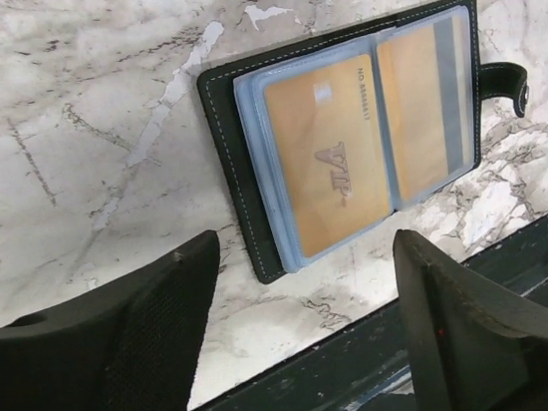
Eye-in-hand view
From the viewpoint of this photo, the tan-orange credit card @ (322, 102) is 187 millimeters away.
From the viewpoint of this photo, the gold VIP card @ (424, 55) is 211 millimeters away.
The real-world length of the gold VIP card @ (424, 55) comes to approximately 88 millimeters.
